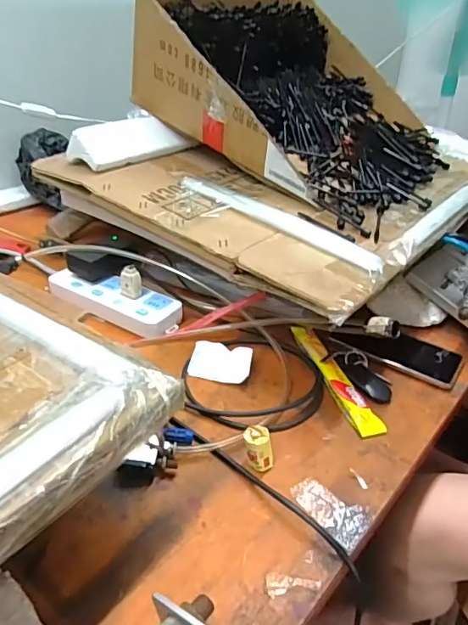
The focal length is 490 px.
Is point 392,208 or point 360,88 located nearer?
point 392,208

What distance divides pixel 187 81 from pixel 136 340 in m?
0.40

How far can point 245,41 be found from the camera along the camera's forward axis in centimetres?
79.9

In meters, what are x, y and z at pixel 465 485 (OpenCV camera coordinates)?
(0.268, 0.200, 0.569)

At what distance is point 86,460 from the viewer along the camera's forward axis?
0.32 m

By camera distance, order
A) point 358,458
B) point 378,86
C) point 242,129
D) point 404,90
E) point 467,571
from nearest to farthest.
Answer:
point 358,458 < point 467,571 < point 242,129 < point 378,86 < point 404,90

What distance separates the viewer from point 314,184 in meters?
0.73

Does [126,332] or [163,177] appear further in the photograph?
[163,177]

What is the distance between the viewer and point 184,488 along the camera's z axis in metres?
0.47

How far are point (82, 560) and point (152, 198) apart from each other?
1.563 ft

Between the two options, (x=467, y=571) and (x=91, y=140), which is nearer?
(x=467, y=571)

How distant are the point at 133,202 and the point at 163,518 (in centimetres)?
43.3

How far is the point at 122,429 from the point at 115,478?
0.15 meters

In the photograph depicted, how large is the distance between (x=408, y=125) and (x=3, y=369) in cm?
90.0

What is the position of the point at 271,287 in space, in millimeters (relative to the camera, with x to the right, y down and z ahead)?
(43, -29, 565)

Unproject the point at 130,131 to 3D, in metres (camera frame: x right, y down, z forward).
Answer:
(-0.171, -0.300, 0.812)

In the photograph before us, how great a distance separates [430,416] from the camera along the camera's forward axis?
560 mm

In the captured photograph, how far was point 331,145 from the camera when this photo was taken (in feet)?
2.72

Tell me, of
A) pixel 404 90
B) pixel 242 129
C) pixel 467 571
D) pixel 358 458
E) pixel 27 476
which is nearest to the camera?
pixel 27 476

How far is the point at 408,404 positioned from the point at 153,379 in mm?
335

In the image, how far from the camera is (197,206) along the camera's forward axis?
0.69 m

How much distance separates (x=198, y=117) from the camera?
0.78 m

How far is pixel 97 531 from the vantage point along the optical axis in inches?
16.71
